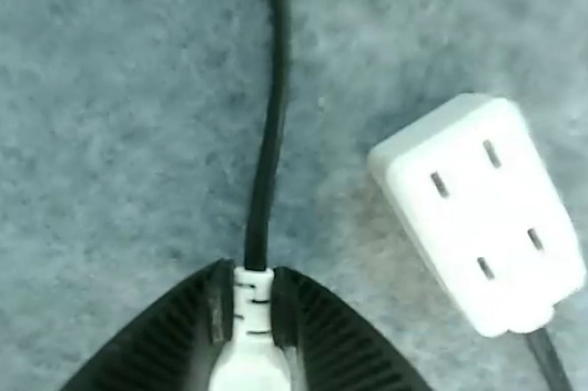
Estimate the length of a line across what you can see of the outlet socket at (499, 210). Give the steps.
True size ≈ 3.9 cm
Edges: (422, 256), (551, 181)
Apparent size = √((551 - 422)² + (256 - 181)²) = 149 px
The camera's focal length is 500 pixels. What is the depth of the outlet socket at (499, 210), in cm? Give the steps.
Depth = focal length × true size / apparent size = 500 × 3.9 / 149 = 13.1 cm
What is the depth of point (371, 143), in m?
0.147
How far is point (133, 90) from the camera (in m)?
0.142
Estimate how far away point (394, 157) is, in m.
0.131
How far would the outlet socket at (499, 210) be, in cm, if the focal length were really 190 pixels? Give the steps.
Depth = focal length × true size / apparent size = 190 × 3.9 / 149 = 5.0 cm
